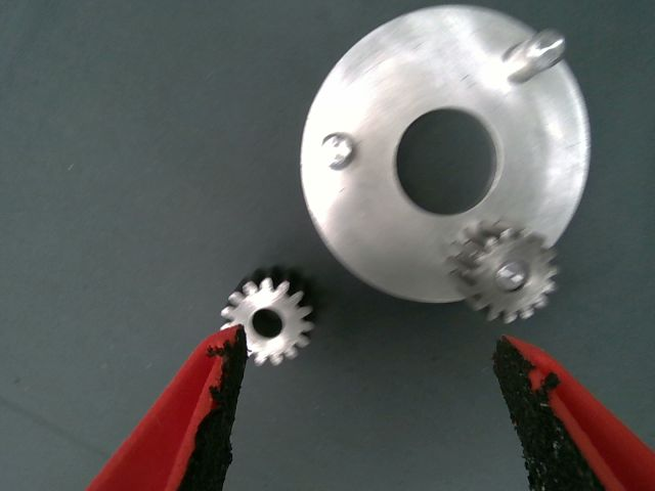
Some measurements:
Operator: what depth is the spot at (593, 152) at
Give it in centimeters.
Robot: 19.0 cm or so.
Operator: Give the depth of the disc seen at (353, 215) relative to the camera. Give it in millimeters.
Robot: It's about 187 mm away.
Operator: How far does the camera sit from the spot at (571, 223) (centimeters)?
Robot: The camera is 19.7 cm from the spot at (571, 223).
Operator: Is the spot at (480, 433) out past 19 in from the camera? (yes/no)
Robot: No
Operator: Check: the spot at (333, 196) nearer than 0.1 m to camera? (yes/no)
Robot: No
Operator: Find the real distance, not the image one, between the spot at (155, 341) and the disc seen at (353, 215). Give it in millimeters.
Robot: Roughly 120 mm.
